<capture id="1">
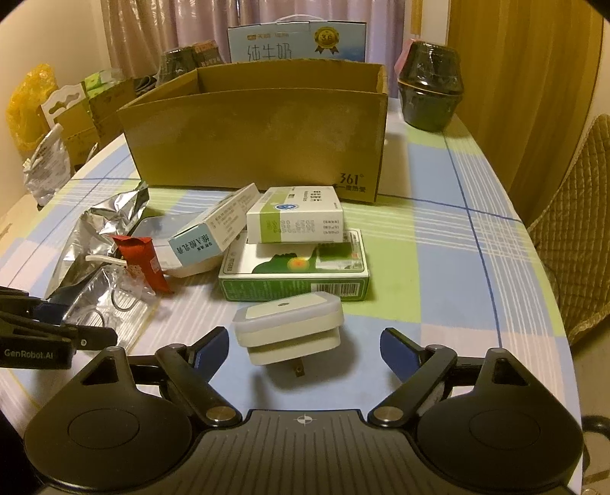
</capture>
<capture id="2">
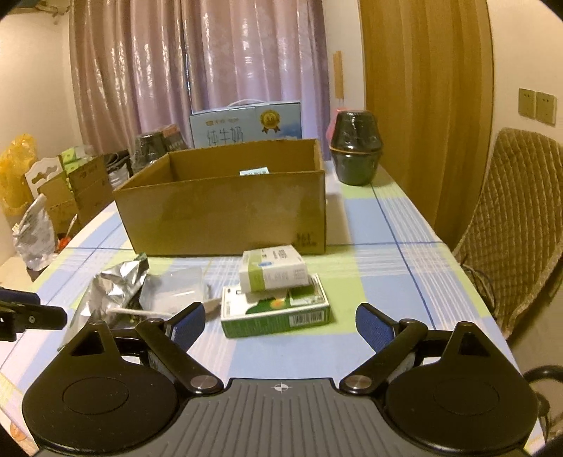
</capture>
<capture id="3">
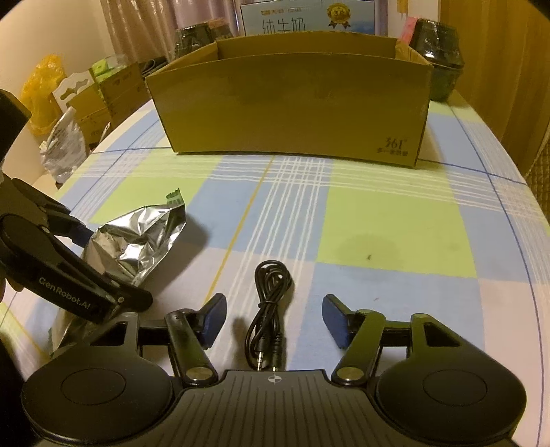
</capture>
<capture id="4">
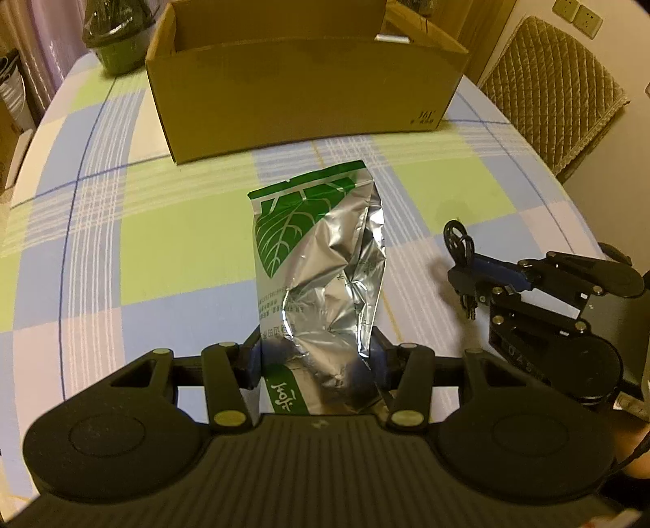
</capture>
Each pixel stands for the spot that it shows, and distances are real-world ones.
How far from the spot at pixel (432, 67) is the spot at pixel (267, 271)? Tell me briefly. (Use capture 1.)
Around 45.0 cm.
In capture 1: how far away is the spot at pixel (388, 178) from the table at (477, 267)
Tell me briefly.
About 16.7 cm, straight-line.
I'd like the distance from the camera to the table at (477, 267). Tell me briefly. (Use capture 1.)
24.8 cm or so.
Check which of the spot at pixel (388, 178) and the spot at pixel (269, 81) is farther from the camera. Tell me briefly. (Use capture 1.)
Looks like the spot at pixel (269, 81).
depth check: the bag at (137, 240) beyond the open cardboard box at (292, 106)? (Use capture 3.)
No.
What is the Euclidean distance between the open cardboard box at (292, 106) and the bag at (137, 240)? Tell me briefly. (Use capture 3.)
20.4 cm or so.
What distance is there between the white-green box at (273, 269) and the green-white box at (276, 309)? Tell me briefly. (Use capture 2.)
About 4.2 cm.
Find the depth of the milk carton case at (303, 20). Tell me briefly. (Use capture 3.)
I'd estimate 37.5 cm.
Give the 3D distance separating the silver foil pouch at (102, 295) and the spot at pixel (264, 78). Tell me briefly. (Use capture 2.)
Close to 142.2 cm.
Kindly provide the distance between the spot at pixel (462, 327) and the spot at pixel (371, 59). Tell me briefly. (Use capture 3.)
Around 24.4 cm, point to point.
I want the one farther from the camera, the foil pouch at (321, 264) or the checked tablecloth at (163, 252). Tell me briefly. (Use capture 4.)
Probably the checked tablecloth.
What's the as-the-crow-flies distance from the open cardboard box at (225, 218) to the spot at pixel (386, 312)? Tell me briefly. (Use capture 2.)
It comes to 24.7 cm.
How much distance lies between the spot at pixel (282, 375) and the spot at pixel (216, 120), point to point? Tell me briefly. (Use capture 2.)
Straight line: 56.0 cm.
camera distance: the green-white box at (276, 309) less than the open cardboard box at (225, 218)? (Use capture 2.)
Yes.
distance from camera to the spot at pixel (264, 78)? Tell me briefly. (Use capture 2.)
128.4 cm or so.
